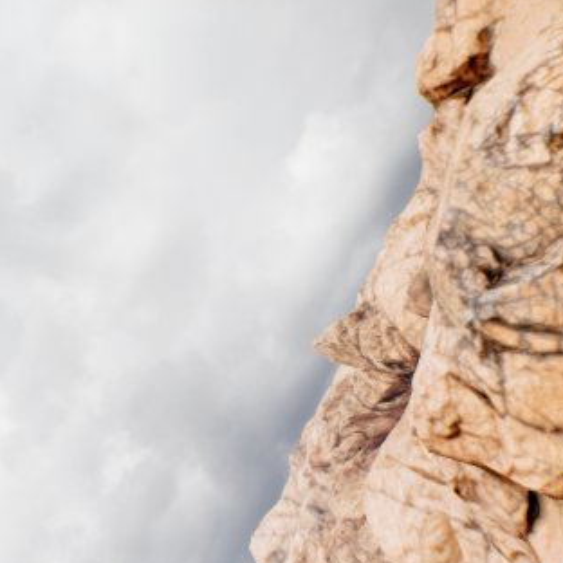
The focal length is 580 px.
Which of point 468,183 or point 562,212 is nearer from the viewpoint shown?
point 562,212

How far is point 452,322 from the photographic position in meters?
31.2

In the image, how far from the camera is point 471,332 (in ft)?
95.1

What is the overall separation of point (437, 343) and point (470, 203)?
25.5 ft

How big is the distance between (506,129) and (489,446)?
15.5 m

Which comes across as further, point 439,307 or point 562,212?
point 439,307

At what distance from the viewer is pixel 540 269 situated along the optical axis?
85.6ft

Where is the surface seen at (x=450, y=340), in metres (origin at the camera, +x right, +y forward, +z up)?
(8.11, 30.94, -3.00)

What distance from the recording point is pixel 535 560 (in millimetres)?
35582

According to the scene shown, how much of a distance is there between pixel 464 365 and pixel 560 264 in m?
6.93

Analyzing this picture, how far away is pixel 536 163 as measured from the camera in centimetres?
2613

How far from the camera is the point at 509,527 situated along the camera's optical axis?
35.0 metres

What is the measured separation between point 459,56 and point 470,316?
88.2ft

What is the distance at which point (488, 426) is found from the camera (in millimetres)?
31145

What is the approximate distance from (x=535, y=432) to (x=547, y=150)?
1225cm

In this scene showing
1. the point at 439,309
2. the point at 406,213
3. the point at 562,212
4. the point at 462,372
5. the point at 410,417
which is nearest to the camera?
the point at 562,212

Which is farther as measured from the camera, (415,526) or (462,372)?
(415,526)

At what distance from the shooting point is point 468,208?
2869 centimetres

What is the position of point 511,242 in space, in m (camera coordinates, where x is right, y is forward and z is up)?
(9.78, 27.90, 1.63)

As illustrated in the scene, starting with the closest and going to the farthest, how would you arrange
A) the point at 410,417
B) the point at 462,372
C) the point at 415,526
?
the point at 462,372
the point at 410,417
the point at 415,526

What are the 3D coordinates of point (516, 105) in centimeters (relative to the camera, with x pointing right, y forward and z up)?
(977, 2750, 749)

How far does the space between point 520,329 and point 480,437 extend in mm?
7728

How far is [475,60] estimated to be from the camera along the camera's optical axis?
155 feet
